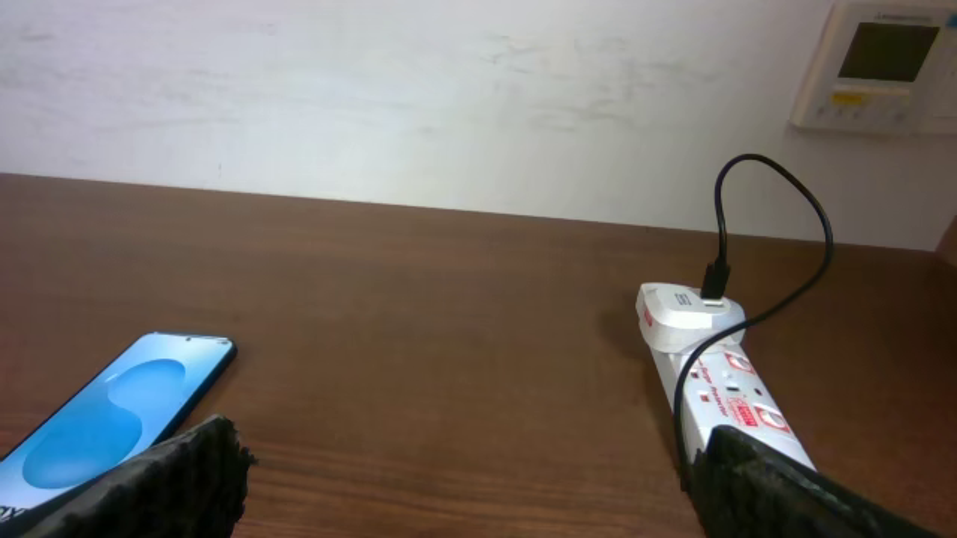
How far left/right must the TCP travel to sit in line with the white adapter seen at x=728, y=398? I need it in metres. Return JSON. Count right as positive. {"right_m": 0.166}
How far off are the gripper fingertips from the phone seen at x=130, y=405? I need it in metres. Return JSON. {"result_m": 0.304}
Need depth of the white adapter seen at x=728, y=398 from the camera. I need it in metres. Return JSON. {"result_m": 0.316}
